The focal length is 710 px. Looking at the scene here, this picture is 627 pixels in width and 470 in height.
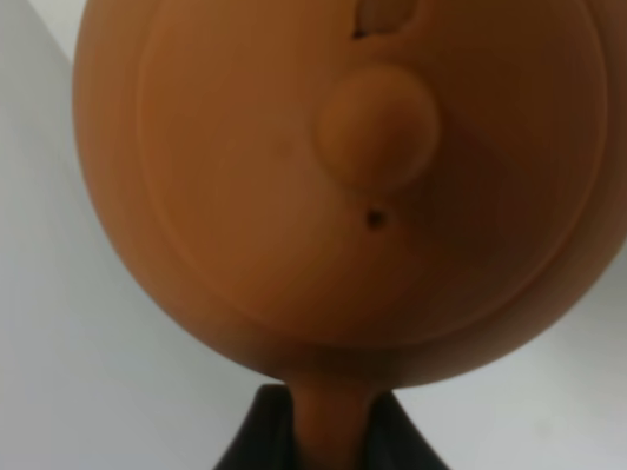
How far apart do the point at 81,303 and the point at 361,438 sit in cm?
29.4

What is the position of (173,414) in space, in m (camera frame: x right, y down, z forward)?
(-0.073, 0.094, 0.376)

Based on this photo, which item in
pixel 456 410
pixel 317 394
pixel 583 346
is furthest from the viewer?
pixel 456 410

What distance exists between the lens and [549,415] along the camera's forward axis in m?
0.233

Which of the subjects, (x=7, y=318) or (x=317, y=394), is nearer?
(x=317, y=394)

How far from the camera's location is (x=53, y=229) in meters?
0.360

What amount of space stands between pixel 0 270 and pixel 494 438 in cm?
24.0

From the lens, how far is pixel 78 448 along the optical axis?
1.177 feet

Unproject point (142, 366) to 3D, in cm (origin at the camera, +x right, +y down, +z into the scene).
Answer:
(-8.8, 6.8, 37.0)

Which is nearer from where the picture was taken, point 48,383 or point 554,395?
point 554,395

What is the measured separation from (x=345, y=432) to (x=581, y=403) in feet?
0.484

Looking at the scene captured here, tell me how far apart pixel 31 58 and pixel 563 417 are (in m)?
0.299

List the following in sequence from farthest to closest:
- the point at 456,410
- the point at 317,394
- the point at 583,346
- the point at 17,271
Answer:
the point at 17,271
the point at 456,410
the point at 583,346
the point at 317,394

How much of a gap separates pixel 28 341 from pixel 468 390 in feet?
0.705

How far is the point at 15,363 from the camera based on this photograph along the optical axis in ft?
1.142

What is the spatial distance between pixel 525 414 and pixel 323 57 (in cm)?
19.2

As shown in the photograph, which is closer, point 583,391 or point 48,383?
point 583,391

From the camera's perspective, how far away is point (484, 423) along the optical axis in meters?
0.263

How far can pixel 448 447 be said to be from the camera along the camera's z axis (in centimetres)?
29.1

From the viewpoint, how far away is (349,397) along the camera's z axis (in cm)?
9.6

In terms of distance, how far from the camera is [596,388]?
0.211 m

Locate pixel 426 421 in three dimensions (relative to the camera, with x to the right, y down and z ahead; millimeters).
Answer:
(46, 75, 293)

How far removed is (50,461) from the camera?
1.161ft
